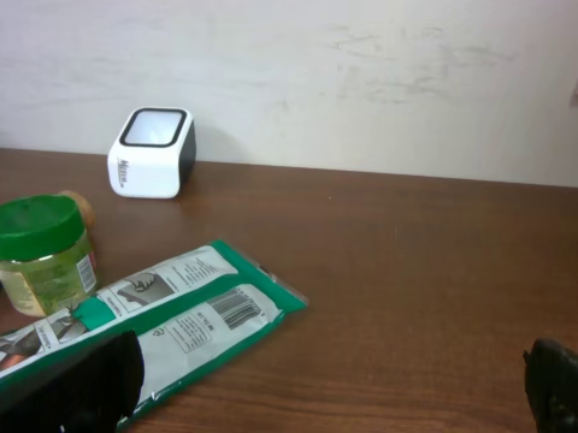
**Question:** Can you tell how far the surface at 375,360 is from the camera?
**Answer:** 30.0 centimeters.

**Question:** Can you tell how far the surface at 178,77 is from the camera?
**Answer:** 58.9 centimeters.

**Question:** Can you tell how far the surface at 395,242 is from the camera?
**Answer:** 44.5 centimeters.

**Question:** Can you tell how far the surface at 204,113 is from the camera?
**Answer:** 61.2 centimeters.

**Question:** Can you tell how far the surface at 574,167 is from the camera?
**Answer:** 56.6 centimeters.

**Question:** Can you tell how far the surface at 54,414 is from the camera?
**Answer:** 7.4 centimeters.

